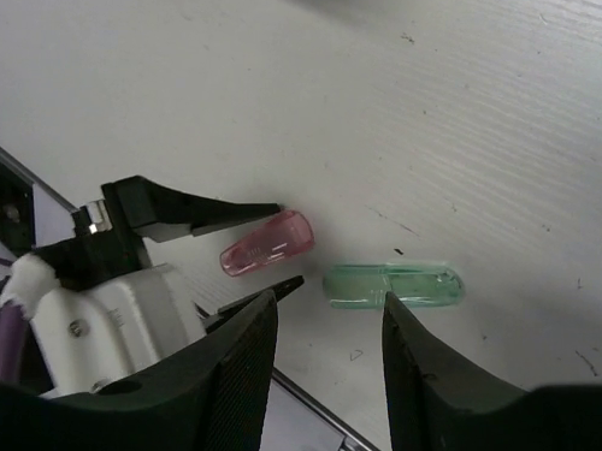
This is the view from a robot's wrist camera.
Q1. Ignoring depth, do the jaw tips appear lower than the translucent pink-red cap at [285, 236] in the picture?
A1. yes

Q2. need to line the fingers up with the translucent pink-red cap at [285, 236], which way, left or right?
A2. left

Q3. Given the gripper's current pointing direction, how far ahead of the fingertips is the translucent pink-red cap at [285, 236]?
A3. 0.118 meters

